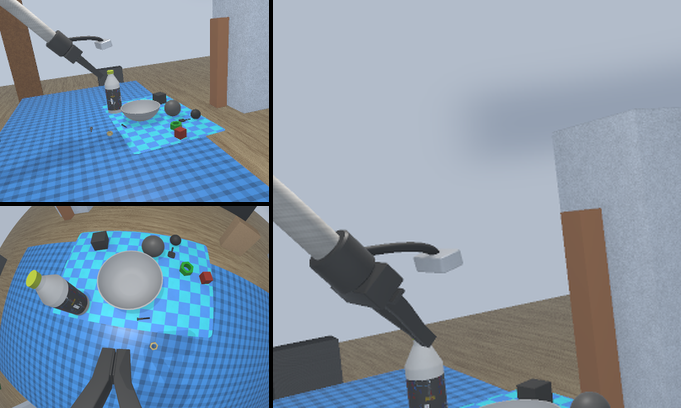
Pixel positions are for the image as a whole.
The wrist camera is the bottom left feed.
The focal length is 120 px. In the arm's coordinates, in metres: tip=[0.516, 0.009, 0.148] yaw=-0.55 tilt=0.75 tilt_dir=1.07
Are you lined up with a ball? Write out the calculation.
Ball: at (153, 246)
Spot straight below the gripper: (131, 339)
Error right in the image ≈ 0.051 m
Error up in the image ≈ 0.244 m
Image right, in the arm's axes = (cos(yaw), sin(yaw)) = (cos(-0.55), sin(-0.55)) = (0.853, -0.523)
Image up, in the arm's axes = (-sin(yaw), cos(yaw)) = (0.523, 0.853)
Move = error right * image right + error up * image up = 0.051 * (0.853, -0.523) + 0.244 * (0.523, 0.853) = (0.171, 0.181) m
Target = tip + move = (0.516, 0.009) + (0.171, 0.181) = (0.687, 0.190) m
Distance to move = sqrt(0.171^2 + 0.181^2) = 0.249 m
Lined up (within 0.02 m)? 0.249 >= 0.02, so no
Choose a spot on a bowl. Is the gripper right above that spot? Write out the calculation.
Bowl: at (129, 280)
Spot straight below the gripper: (131, 339)
Error right in the image ≈ -0.012 m
Error up in the image ≈ 0.163 m
Image right, in the arm's axes = (cos(yaw), sin(yaw)) = (cos(-0.55), sin(-0.55)) = (0.853, -0.523)
Image up, in the arm's axes = (-sin(yaw), cos(yaw)) = (0.523, 0.853)
Move = error right * image right + error up * image up = -0.012 * (0.853, -0.523) + 0.163 * (0.523, 0.853) = (0.075, 0.145) m
Target = tip + move = (0.516, 0.009) + (0.075, 0.145) = (0.591, 0.154) m
Distance to move = sqrt(0.075^2 + 0.145^2) = 0.163 m
Lined up (within 0.02 m)? 0.163 >= 0.02, so no
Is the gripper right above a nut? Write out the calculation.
Nut: at (155, 347)
Spot straight below the gripper: (131, 339)
Error right in the image ≈ 0.061 m
Error up in the image ≈ -0.020 m
Image right, in the arm's axes = (cos(yaw), sin(yaw)) = (cos(-0.55), sin(-0.55)) = (0.853, -0.523)
Image up, in the arm's axes = (-sin(yaw), cos(yaw)) = (0.523, 0.853)
Move = error right * image right + error up * image up = 0.061 * (0.853, -0.523) + (-0.020) * (0.523, 0.853) = (0.042, -0.049) m
Target = tip + move = (0.516, 0.009) + (0.042, -0.049) = (0.558, -0.040) m
Distance to move = sqrt(0.042^2 + (-0.049)^2) = 0.065 m
Lined up (within 0.02 m)? 0.065 >= 0.02, so no
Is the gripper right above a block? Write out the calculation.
Block: at (206, 277)
Spot straight below the gripper: (131, 339)
Error right in the image ≈ 0.214 m
Error up in the image ≈ 0.175 m
Image right, in the arm's axes = (cos(yaw), sin(yaw)) = (cos(-0.55), sin(-0.55)) = (0.853, -0.523)
Image up, in the arm's axes = (-sin(yaw), cos(yaw)) = (0.523, 0.853)
Move = error right * image right + error up * image up = 0.214 * (0.853, -0.523) + 0.175 * (0.523, 0.853) = (0.274, 0.037) m
Target = tip + move = (0.516, 0.009) + (0.274, 0.037) = (0.790, 0.046) m
Distance to move = sqrt(0.274^2 + 0.037^2) = 0.276 m
Lined up (within 0.02 m)? 0.276 >= 0.02, so no
